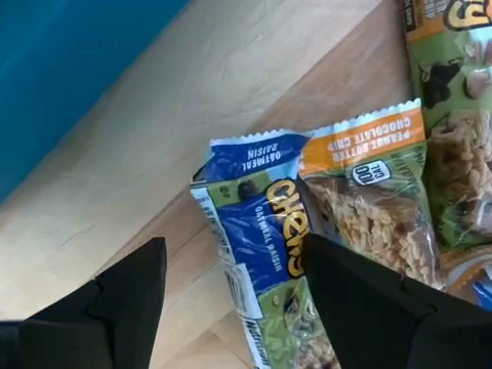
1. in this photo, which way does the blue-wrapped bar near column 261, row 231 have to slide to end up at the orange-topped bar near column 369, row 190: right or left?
right
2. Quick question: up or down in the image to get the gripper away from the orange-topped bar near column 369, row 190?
down
